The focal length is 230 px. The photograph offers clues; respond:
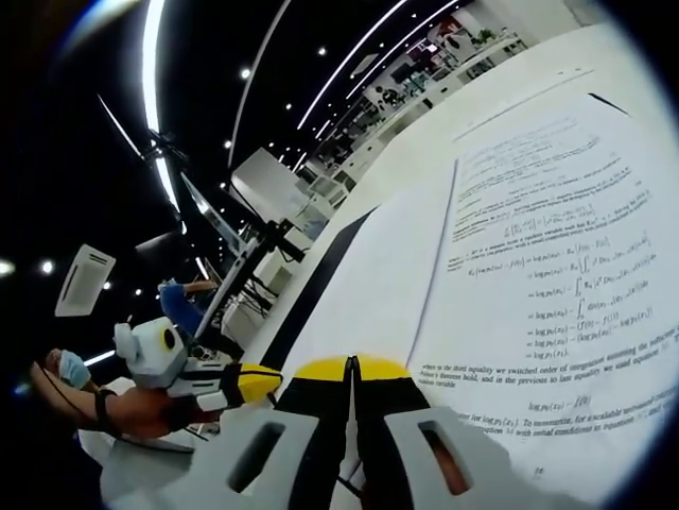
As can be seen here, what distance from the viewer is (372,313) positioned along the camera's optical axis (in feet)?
0.539

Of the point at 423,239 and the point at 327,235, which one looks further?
the point at 327,235

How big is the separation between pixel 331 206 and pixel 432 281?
339.4 centimetres

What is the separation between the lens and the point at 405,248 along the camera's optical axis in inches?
7.48

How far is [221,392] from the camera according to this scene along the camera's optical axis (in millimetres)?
170

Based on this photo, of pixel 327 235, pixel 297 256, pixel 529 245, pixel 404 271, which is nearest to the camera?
pixel 529 245

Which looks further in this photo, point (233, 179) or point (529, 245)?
point (233, 179)

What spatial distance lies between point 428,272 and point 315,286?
0.762 feet

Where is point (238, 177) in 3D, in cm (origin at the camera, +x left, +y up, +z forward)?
(229.1, 171.6, 407.0)

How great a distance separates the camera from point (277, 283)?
1907mm

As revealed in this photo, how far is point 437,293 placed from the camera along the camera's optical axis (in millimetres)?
121

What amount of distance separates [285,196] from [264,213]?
23.71 inches

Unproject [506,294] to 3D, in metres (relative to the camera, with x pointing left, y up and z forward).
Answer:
(-0.071, -0.016, 0.081)

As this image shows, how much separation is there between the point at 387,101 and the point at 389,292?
558.1cm

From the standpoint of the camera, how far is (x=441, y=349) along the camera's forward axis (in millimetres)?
93

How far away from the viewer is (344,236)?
0.403 metres

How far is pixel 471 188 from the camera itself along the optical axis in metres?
0.159
